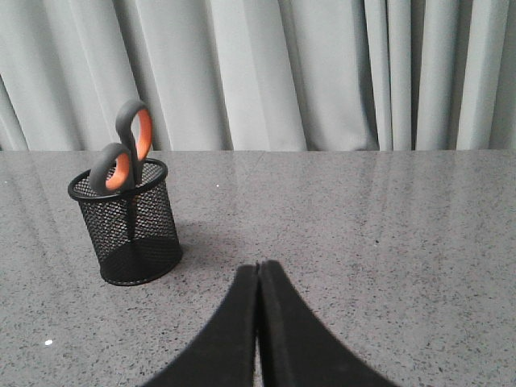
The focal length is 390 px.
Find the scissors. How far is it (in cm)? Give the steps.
Pixel: (130, 153)
Edges: (107, 194), (148, 110)
Size in pixels = √((148 − 107)² + (194 − 110)²) = 93 px
Physical size ≈ 7.2 cm
Depth = focal length × physical size ÷ size in pixels = 390 × 7.2 ÷ 93 = 30.2 cm
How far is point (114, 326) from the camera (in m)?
0.33
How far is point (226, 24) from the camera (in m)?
0.60
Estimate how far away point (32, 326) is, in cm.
33.7
